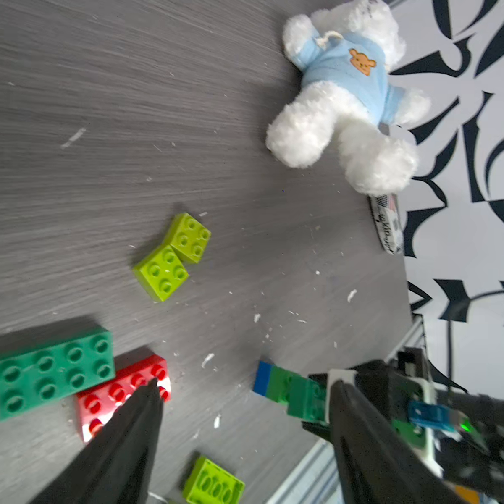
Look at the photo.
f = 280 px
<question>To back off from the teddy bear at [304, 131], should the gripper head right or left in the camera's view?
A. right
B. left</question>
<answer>B. left</answer>
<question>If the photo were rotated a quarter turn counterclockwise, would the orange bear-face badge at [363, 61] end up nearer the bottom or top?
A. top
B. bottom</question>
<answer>A. top</answer>
